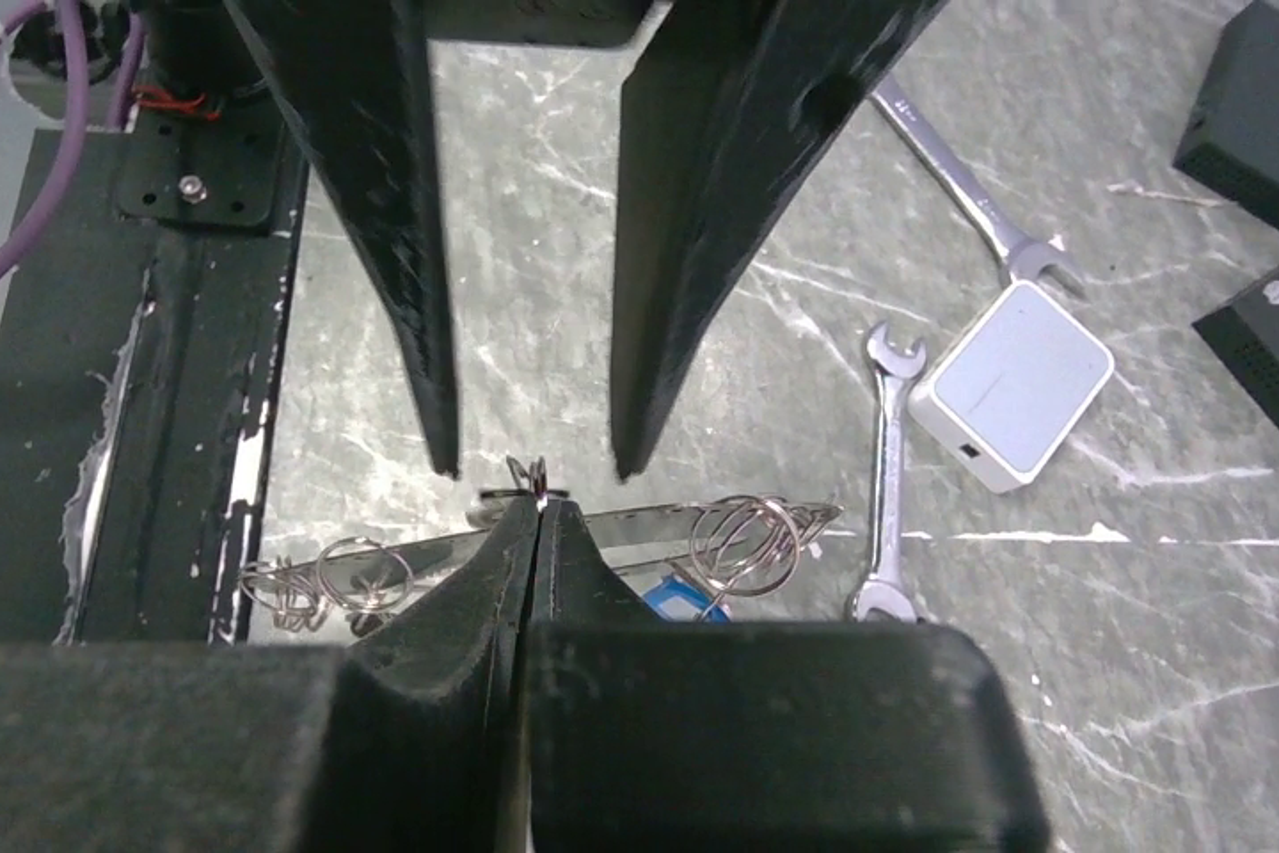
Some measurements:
**Would the wrench located at column 1031, row 258 survive a crop that discards the left half of the image?**
yes

**Which direction of camera yaw, right or left, would bring the white box located at column 999, row 400 closer to the middle of the image?**
right

**Which direction, left or right, would a camera pan that heads away from the white box located at column 999, row 400?**
left

